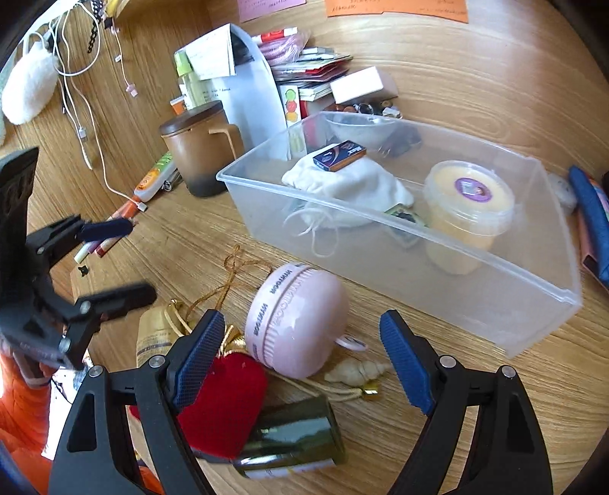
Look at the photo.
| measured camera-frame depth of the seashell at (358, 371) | 12.0 centimeters |
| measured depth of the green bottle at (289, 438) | 8.3 centimeters |
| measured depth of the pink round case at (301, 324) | 10.0 centimeters |
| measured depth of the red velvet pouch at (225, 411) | 8.7 centimeters |
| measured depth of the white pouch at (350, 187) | 19.1 centimeters |
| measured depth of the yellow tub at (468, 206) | 11.4 centimeters |
